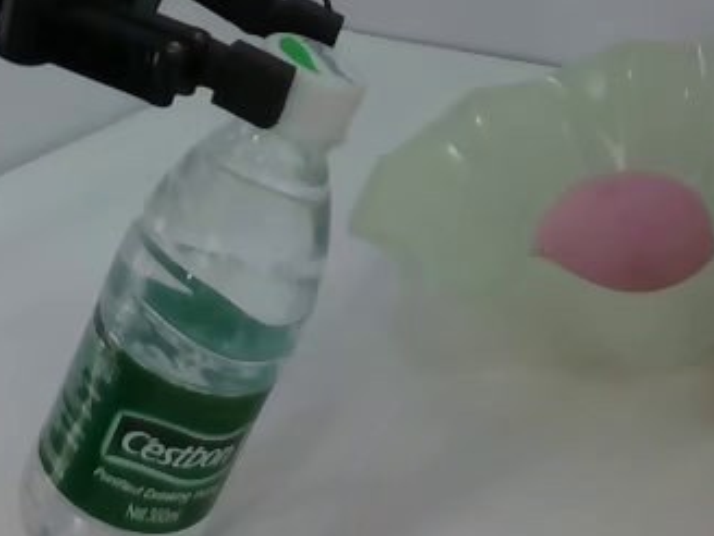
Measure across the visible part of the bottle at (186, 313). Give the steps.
Actual size ≈ 5.7 cm
Endpoints: (106, 277), (287, 359)
Size in pixels = √((287 - 106)² + (359 - 277)²) = 199 px
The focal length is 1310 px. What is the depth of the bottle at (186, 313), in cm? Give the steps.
Distance from the camera = focal length × actual size / size in pixels = 1310 × 5.7 / 199 = 37.5 cm
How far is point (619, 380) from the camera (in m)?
0.46
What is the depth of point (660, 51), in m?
0.58
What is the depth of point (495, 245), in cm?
54.1
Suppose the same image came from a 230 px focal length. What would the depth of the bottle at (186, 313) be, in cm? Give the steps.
Distance from the camera = focal length × actual size / size in pixels = 230 × 5.7 / 199 = 6.6 cm
